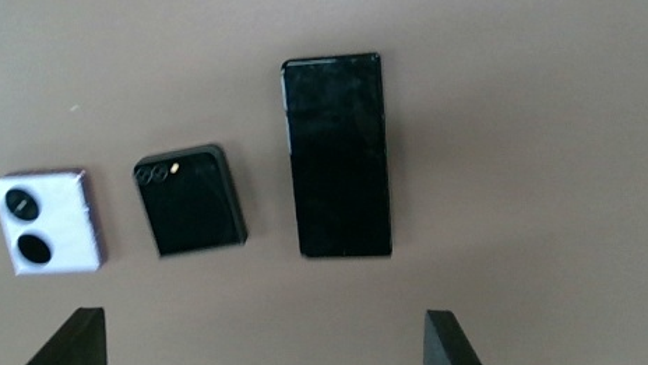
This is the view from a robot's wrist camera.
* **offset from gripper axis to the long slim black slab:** Right by 3.6 centimeters, then up by 1.2 centimeters
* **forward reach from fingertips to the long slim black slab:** 23.5 centimeters
